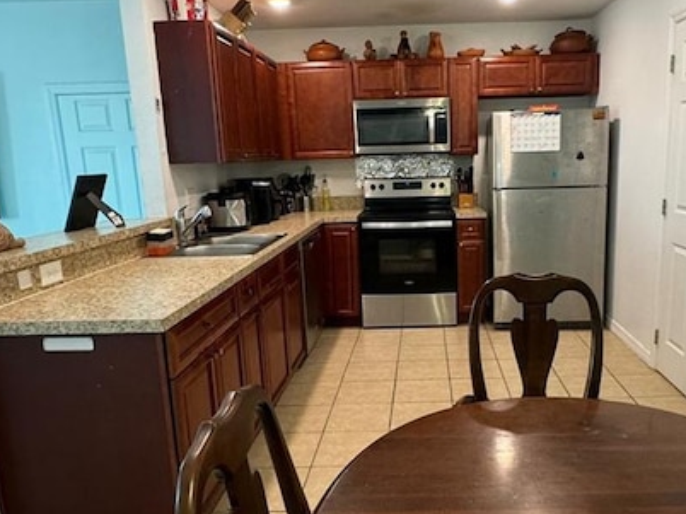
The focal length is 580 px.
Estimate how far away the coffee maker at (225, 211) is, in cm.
372.1
